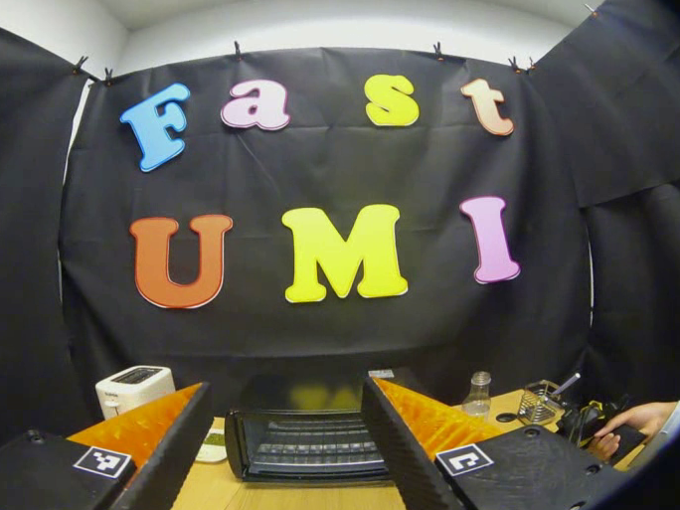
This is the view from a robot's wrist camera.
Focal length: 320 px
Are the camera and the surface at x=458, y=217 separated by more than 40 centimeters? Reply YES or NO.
YES

